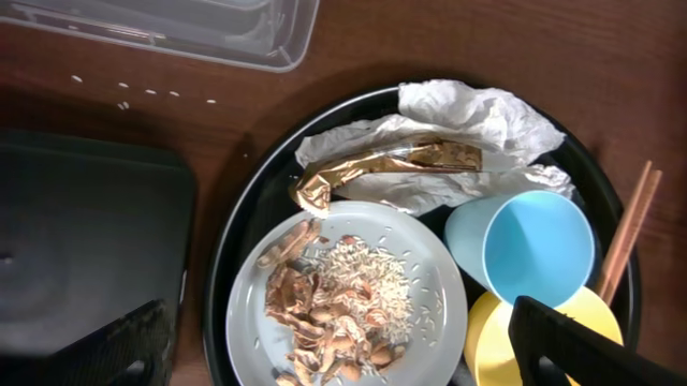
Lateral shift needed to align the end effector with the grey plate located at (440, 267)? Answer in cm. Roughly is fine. Right by 8 centimetres
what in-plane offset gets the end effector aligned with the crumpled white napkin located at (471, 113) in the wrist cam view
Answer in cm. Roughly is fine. Right by 10 centimetres, then up by 1 centimetre
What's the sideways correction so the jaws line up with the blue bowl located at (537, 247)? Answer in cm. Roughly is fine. Right by 14 centimetres
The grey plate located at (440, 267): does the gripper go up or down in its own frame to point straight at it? Down
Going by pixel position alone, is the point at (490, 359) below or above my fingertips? Below
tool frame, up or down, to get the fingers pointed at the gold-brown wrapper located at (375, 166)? Down
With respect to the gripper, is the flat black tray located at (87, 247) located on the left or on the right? Left
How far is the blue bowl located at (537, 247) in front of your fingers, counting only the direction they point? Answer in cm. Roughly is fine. About 14 centimetres
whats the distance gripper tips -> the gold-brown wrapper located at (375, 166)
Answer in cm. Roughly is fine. About 19 centimetres
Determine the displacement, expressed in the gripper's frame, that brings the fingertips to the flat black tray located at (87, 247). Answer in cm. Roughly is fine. Left by 20 centimetres, then down by 8 centimetres, then forward by 15 centimetres
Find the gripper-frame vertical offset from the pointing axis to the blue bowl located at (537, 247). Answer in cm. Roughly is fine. Down by 8 centimetres
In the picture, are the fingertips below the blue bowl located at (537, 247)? Yes
